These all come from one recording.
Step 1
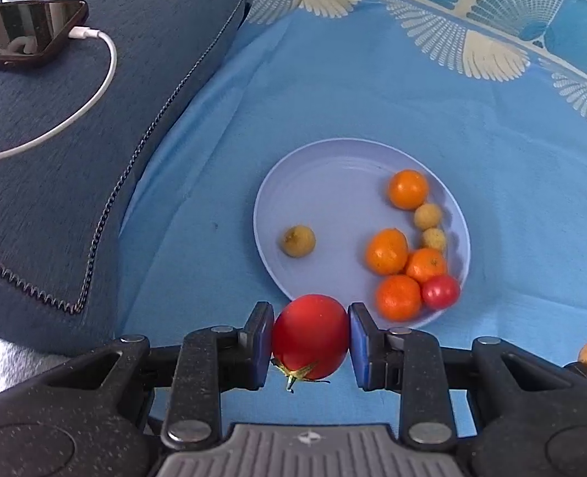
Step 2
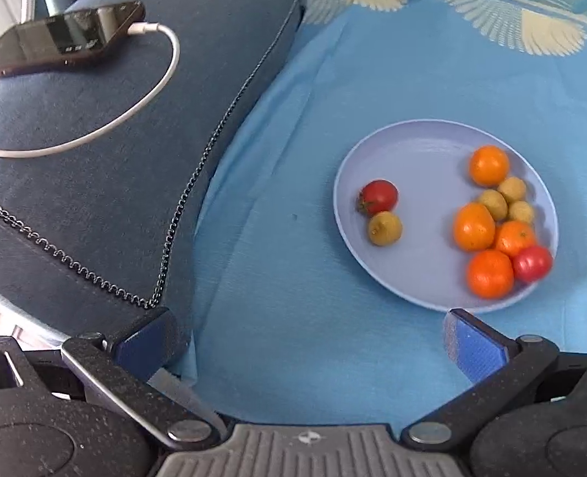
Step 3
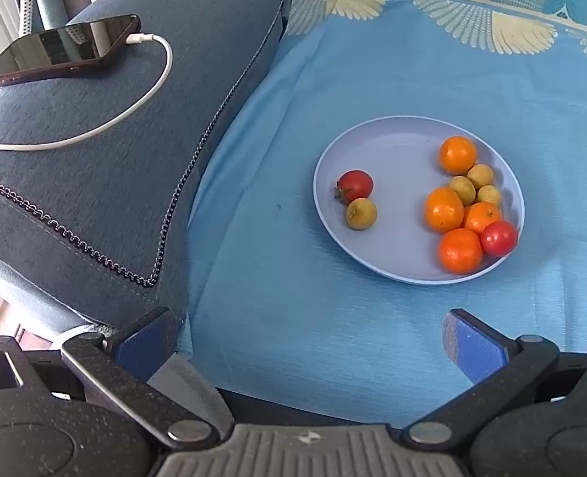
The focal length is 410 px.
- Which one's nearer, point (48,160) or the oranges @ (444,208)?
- Point (48,160)
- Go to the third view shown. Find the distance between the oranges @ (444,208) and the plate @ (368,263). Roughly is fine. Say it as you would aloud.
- Eight centimetres
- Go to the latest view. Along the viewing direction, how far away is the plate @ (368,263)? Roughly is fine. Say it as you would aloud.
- Thirty-one centimetres
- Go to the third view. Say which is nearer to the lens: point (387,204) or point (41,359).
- Point (41,359)
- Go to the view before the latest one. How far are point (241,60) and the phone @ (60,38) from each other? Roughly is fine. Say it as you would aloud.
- Nineteen centimetres
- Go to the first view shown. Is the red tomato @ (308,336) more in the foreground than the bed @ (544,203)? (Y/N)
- Y
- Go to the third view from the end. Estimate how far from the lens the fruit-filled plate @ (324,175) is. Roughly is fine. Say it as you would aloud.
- Thirty-eight centimetres
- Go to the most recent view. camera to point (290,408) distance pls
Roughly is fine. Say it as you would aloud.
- Twenty-nine centimetres
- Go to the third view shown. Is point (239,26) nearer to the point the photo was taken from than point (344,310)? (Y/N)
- N
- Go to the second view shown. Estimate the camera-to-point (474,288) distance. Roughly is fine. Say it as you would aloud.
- Twenty-eight centimetres
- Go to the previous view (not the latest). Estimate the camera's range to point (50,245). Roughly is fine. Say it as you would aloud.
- Twenty centimetres
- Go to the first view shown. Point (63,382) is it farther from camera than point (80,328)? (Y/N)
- N
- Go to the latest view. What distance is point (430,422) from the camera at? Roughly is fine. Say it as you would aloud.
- Six centimetres
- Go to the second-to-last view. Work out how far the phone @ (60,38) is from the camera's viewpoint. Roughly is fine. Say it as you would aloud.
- Twenty-five centimetres
